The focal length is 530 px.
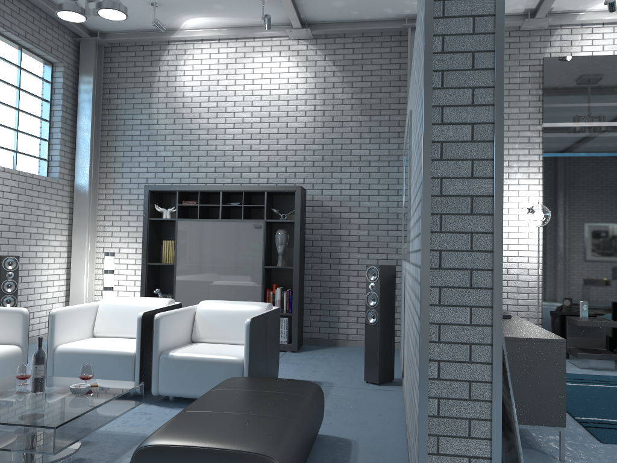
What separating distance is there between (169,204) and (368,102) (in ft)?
9.31

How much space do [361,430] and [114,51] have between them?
6117 millimetres

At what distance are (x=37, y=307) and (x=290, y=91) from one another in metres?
4.08

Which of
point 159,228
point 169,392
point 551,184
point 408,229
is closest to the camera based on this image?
point 408,229

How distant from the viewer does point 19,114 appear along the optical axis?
632 centimetres

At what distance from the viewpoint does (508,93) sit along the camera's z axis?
21.2 feet

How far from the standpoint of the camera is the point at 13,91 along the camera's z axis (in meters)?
6.21

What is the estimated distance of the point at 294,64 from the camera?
6.88 metres

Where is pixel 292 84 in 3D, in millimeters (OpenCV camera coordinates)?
(-205, -1886, 6868)

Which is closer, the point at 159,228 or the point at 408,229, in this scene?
the point at 408,229

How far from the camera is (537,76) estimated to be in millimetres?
6409

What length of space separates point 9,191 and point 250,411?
15.2 feet

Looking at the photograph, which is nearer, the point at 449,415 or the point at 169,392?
the point at 449,415

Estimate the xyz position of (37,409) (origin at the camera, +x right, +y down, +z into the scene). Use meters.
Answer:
(-1.39, 0.92, 2.75)

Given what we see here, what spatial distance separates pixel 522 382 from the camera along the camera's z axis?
3048 mm

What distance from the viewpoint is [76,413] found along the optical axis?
8.87 feet

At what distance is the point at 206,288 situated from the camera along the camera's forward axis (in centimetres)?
631

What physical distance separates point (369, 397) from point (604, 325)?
2.93 metres

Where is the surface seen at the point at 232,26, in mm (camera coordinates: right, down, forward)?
(-957, -2597, 6765)

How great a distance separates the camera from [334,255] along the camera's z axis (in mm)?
6685

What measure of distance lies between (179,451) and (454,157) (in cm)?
163

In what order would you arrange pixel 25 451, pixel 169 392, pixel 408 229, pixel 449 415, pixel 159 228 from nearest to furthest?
pixel 449 415
pixel 25 451
pixel 408 229
pixel 169 392
pixel 159 228

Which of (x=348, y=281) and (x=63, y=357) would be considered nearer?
(x=63, y=357)
